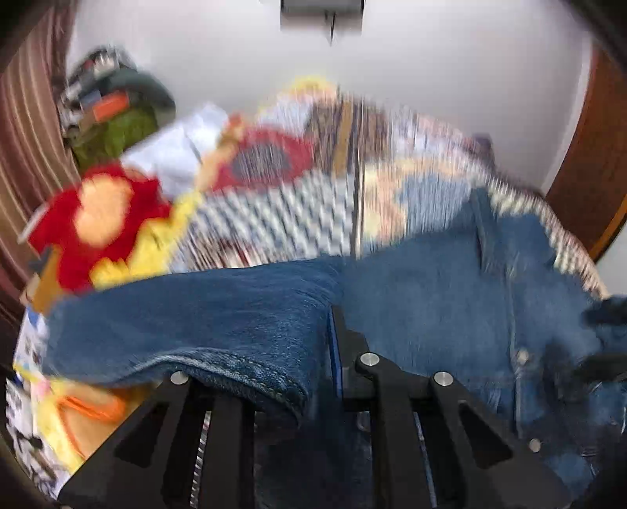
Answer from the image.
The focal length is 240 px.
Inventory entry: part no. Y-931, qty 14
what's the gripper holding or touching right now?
a blue denim garment
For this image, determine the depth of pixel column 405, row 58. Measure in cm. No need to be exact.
94 cm
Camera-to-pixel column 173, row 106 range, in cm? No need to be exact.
113 cm
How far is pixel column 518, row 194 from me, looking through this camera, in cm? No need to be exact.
38 cm
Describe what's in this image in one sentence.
A black gripper is at a blue denim garment in front of a big pile of colorful clothes and fabrics against a pale wall.
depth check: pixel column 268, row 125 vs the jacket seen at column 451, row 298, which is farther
pixel column 268, row 125
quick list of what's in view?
Denim garment, pile of patterned fabrics, a red fuzzy item, striped curtain, pale wall, brown wooden panel and black gripper fingers.
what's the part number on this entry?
Y-931
